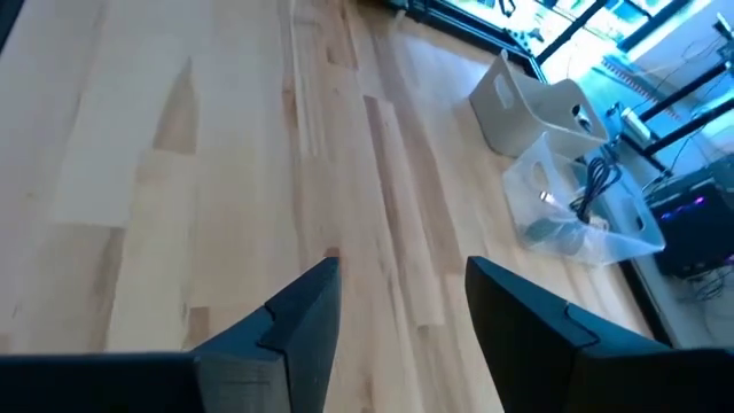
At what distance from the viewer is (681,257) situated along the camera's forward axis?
94.72 inches

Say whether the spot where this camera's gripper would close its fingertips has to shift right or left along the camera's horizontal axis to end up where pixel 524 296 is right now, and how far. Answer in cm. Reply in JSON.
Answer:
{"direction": "right", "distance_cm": 2.1}

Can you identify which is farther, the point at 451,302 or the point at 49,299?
the point at 451,302

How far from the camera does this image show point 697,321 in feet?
7.699

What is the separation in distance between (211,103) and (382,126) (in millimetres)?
192

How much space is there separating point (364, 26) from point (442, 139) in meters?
0.205

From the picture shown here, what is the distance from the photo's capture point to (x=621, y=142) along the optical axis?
3133 millimetres

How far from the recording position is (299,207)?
1.094 ft

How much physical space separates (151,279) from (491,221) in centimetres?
36.5

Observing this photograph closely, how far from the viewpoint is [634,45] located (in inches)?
152.72

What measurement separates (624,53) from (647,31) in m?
0.258

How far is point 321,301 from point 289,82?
37.0 centimetres

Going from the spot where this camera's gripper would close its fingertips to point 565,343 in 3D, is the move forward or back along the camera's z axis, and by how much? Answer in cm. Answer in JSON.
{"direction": "back", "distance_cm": 4.9}

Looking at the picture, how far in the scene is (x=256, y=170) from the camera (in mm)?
330

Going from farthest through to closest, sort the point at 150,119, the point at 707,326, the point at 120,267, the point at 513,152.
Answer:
1. the point at 707,326
2. the point at 513,152
3. the point at 150,119
4. the point at 120,267

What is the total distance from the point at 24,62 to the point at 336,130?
25.7 cm

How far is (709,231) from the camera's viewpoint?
2.319 metres

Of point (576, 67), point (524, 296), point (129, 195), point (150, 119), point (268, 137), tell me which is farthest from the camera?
point (576, 67)

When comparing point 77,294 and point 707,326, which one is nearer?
point 77,294

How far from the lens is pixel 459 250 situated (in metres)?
0.408

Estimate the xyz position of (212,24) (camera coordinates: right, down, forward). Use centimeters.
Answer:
(-17.1, -19.2, 39.0)

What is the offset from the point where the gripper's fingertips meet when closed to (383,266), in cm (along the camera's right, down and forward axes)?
(-0.2, 3.8, 23.8)

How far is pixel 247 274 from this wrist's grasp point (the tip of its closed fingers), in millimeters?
205

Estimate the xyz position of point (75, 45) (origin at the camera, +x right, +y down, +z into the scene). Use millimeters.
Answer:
(-246, -132, 302)

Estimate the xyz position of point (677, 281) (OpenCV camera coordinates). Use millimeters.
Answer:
(2045, 508, 2486)

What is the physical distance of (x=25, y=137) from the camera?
251 mm

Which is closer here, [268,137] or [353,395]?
[353,395]
